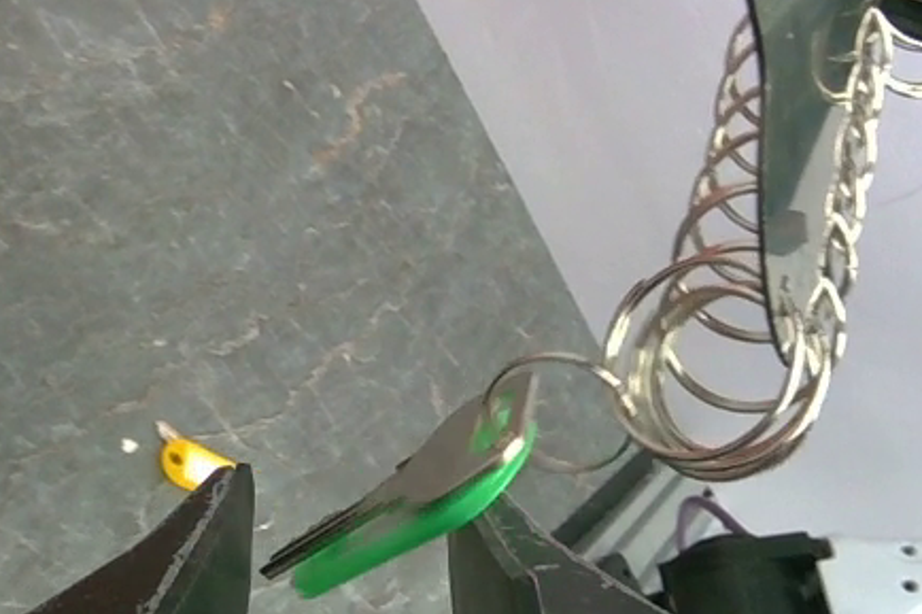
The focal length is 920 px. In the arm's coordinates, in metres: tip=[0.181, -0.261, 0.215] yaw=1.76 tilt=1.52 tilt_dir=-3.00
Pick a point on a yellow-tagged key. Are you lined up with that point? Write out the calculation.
Yellow-tagged key: at (179, 457)
Where the gripper would land if lowered straight down: (350, 488)
Error right in the picture: about 0.086 m, after correcting for the viewing angle (in raw pixels, the point is left of the landing spot)
Error up in the picture: about 0.125 m
Picture right, in the arm's axes = (cos(yaw), sin(yaw)) = (cos(1.76), sin(1.76)) = (-0.188, 0.982)
Picture up, in the arm's axes = (-sin(yaw), cos(yaw)) = (-0.982, -0.188)
Move = error right * picture right + error up * picture up = 0.086 * (-0.188, 0.982) + 0.125 * (-0.982, -0.188) = (-0.139, 0.061) m
Goal = tip + move = (0.181, -0.261) + (-0.139, 0.061) = (0.042, -0.200) m
Distance to move = sqrt((-0.139)^2 + 0.061^2) = 0.152 m
Lined up (within 0.02 m)? 0.152 >= 0.02, so no
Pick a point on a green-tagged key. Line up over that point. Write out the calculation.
Green-tagged key: at (442, 487)
Where the gripper would land if lowered straight down: (350, 488)
Error right in the picture: about -0.009 m, after correcting for the viewing angle (in raw pixels, the point is right of the landing spot)
Error up in the picture: about -0.015 m
Picture right, in the arm's axes = (cos(yaw), sin(yaw)) = (cos(1.76), sin(1.76)) = (-0.188, 0.982)
Picture up, in the arm's axes = (-sin(yaw), cos(yaw)) = (-0.982, -0.188)
Move = error right * picture right + error up * picture up = -0.009 * (-0.188, 0.982) + (-0.015) * (-0.982, -0.188) = (0.016, -0.006) m
Goal = tip + move = (0.181, -0.261) + (0.016, -0.006) = (0.197, -0.267) m
Distance to move = sqrt(0.016^2 + (-0.006)^2) = 0.017 m
Lined up before the move (within 0.02 m)? 0.017 < 0.02, so yes
